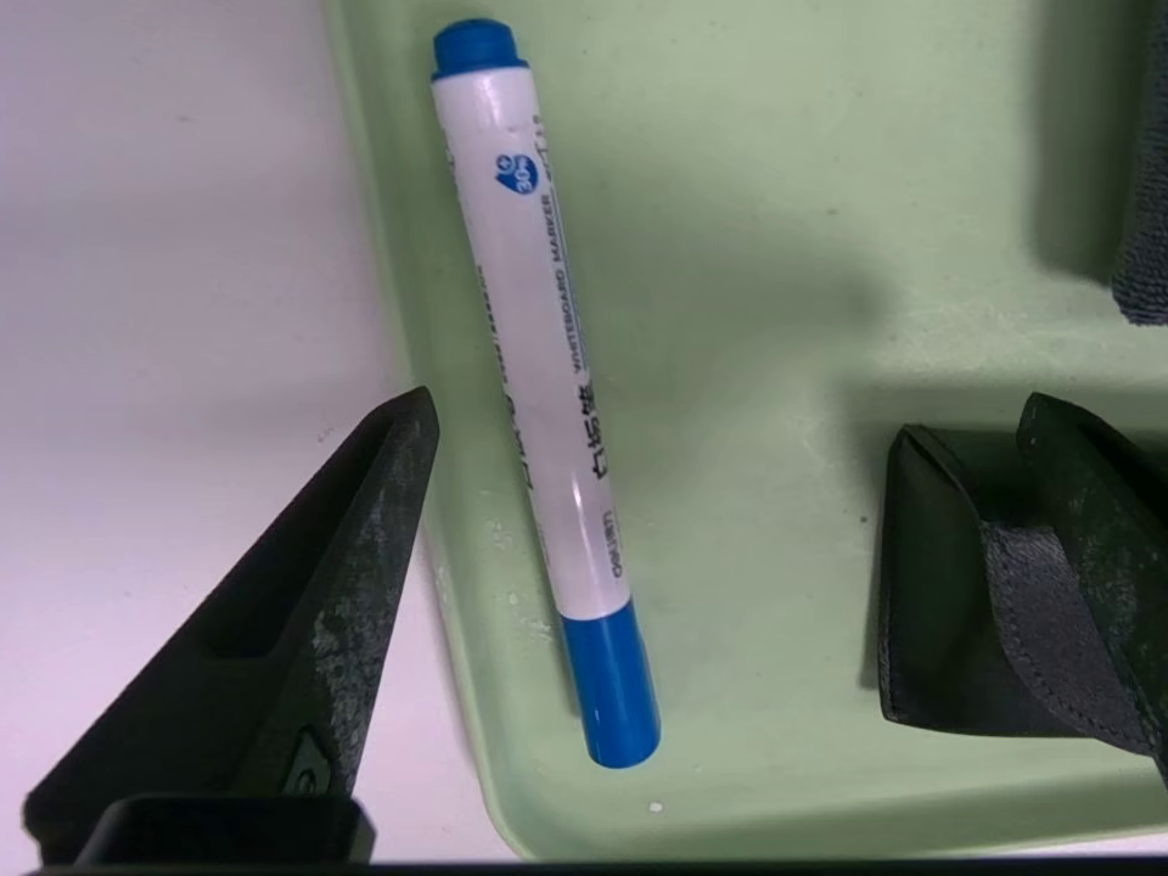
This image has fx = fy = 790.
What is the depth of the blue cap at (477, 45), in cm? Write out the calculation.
Physical size ≈ 1.3 cm
Edge pixels: (433, 52), (514, 41)
Size in pixels = √((514 − 433)² + (52 − 41)²) = 82 px
Depth = focal length × physical size / size in pixels = 790 × 1.3 / 82 = 12.5 cm
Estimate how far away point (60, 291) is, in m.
0.147
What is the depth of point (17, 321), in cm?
14.8
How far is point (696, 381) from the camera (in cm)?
15.8
